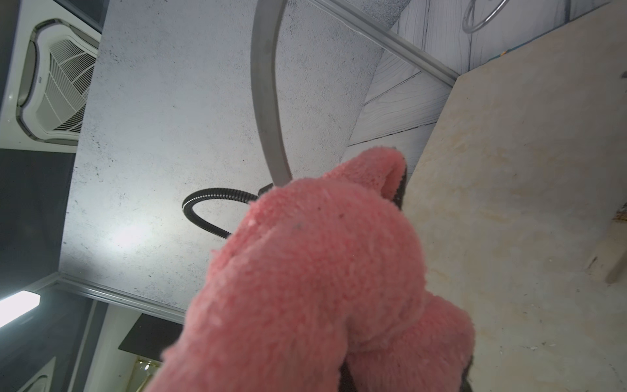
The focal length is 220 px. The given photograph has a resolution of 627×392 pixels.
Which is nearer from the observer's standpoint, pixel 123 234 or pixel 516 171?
pixel 516 171

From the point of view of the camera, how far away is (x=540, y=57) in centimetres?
42.8

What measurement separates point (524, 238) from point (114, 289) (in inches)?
40.69

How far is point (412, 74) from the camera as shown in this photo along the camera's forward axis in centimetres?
66.9

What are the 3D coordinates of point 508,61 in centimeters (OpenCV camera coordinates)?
(45.0, -31.2, 49.8)

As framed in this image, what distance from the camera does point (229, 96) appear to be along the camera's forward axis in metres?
0.625

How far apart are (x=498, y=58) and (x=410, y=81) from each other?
0.673 feet

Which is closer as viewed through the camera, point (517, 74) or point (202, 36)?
point (517, 74)

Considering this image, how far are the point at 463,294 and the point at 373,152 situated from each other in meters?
0.443

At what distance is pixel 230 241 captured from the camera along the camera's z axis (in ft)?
0.217

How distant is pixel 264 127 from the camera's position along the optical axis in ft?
0.405

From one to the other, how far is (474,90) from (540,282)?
46.6cm

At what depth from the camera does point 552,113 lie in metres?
0.371

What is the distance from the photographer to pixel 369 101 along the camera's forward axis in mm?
672

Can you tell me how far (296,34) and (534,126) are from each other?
586mm

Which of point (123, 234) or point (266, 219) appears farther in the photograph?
point (123, 234)

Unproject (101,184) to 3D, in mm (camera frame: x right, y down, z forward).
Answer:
(-593, -65, 626)

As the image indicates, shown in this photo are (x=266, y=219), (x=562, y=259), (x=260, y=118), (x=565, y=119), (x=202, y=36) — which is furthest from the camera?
(x=202, y=36)

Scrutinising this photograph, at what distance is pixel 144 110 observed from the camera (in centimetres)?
60.4

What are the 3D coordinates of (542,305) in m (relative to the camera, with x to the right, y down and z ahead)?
(0.317, 0.122, 0.297)

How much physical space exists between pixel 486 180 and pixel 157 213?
846 millimetres

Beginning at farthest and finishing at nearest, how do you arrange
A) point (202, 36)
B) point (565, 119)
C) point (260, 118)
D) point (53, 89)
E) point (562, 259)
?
point (53, 89)
point (202, 36)
point (565, 119)
point (562, 259)
point (260, 118)

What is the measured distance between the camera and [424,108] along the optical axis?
0.691 meters
